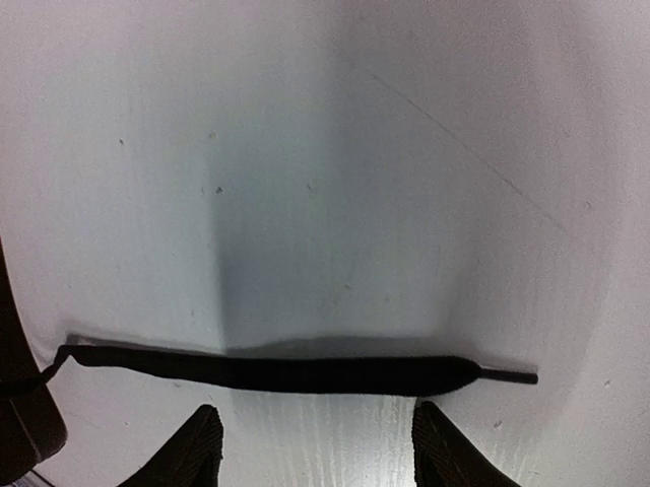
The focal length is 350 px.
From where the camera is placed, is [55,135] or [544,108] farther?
[55,135]

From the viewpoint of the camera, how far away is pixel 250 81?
84 mm

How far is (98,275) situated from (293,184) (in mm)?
89

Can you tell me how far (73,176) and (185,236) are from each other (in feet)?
0.194

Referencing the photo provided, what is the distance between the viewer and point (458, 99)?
0.072 meters

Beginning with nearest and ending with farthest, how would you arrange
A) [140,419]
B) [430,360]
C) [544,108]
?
[544,108]
[430,360]
[140,419]

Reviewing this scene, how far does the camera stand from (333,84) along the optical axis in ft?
0.258

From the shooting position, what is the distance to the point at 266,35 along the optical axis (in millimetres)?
80

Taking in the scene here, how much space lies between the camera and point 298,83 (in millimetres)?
81

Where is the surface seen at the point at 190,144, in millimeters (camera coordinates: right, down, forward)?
(-36, -29, 93)

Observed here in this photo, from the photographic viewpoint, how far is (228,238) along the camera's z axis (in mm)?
97

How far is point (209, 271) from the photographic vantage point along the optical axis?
102 millimetres

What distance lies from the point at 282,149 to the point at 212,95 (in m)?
0.026

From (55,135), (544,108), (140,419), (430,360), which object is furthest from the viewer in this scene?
(140,419)

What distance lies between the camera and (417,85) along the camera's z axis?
74 mm

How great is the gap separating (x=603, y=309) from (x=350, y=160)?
8.0 cm

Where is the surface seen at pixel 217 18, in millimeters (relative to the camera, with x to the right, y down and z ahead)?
(-28, -63, 81)

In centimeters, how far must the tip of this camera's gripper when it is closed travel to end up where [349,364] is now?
1.8

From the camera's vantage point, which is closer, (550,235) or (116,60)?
(550,235)

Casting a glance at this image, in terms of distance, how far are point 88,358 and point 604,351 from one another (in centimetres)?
20.1

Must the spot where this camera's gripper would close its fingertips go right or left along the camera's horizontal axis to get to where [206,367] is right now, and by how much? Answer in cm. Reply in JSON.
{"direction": "left", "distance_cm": 4.1}

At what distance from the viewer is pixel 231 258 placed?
98 mm

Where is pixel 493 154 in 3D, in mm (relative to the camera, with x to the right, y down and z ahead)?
(41, -21, 73)

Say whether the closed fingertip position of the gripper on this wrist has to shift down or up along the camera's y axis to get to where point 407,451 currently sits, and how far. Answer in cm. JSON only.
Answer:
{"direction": "down", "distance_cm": 1.8}

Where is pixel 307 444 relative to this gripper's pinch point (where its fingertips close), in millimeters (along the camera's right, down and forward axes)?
(-6, 20, 16)

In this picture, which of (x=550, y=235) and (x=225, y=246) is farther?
(x=225, y=246)

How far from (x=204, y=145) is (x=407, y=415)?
0.099 metres
